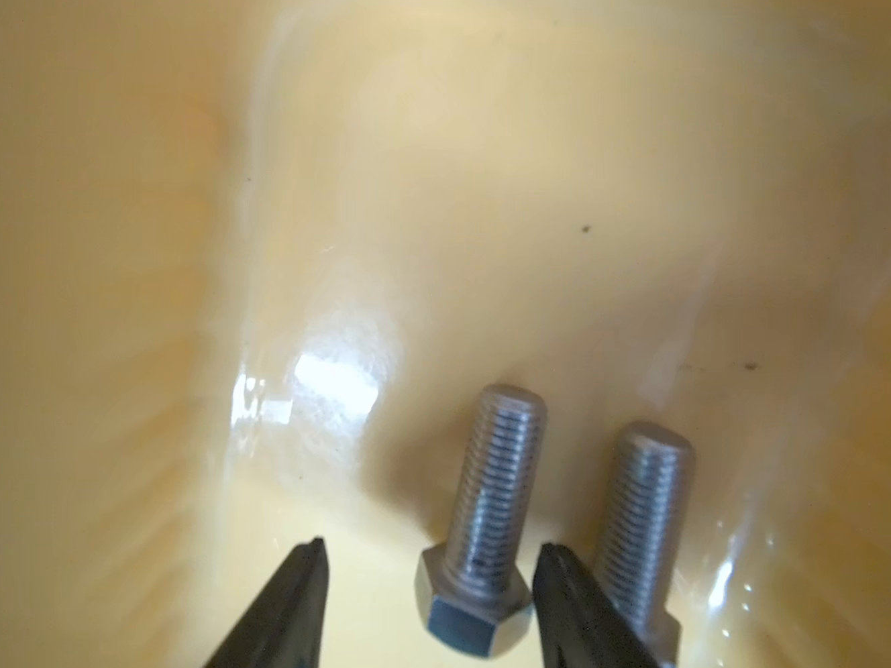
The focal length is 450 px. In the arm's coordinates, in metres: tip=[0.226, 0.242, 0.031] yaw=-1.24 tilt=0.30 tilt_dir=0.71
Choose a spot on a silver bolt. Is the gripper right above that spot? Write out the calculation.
Silver bolt: at (637, 549)
Where the gripper would land: (439, 504)
Gap right in the picture ≈ 0.044 m
Gap up in the picture ≈ 0.002 m
Picture right, in the arm's axes = (cos(yaw), sin(yaw)) = (cos(-1.24), sin(-1.24)) = (0.325, -0.946)
Picture up, in the arm's axes = (-sin(yaw), cos(yaw)) = (0.946, 0.325)
Move = gap right × picture right + gap up × picture up = 0.044 × (0.325, -0.946) + 0.002 × (0.946, 0.325) = (0.016, -0.041) m
Goal = tip + move = (0.226, 0.242) + (0.016, -0.041) = (0.242, 0.201) m
Distance to move = √(0.016² + (-0.041)²) = 0.044 m
Lined up (within 0.02 m)? 0.044 ≥ 0.02, so no
